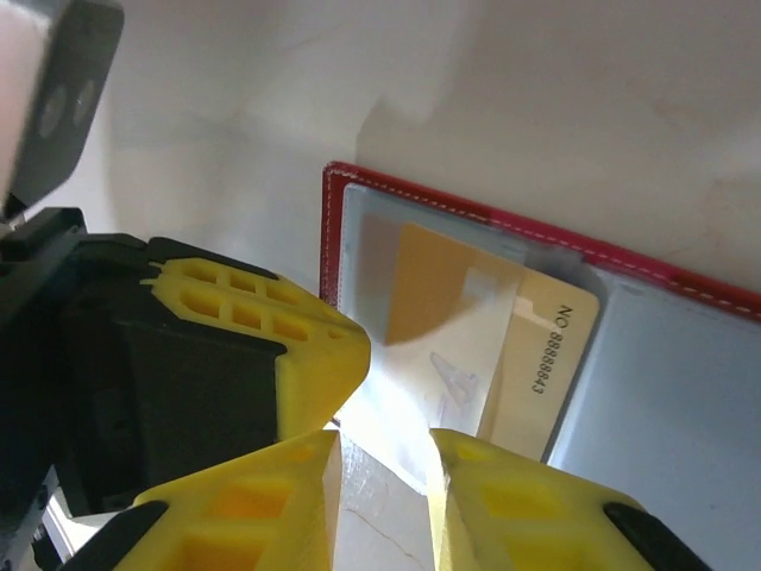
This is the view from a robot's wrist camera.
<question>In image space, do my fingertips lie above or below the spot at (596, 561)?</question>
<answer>The fingertips appear above the spot at (596, 561) in the image.</answer>
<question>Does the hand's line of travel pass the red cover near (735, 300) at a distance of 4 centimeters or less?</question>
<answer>No</answer>
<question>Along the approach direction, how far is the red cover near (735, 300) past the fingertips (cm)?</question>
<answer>Something like 0.9 centimeters.</answer>
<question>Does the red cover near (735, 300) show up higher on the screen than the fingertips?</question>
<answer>Yes.</answer>
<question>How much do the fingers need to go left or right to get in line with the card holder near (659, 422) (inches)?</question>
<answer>My estimate is 2.3 inches right.</answer>
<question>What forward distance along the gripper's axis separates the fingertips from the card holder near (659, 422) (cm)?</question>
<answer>Estimated 0.6 centimeters.</answer>
